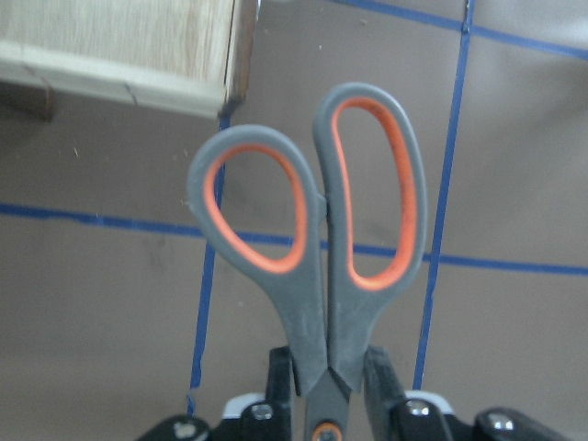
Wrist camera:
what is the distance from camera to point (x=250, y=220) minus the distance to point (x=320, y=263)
28 cm

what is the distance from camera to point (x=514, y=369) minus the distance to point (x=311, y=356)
34 cm

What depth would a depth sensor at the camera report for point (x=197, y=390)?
42 cm

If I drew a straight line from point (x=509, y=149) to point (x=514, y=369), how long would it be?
25 cm

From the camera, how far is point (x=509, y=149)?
46 cm

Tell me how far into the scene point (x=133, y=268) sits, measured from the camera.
41 cm

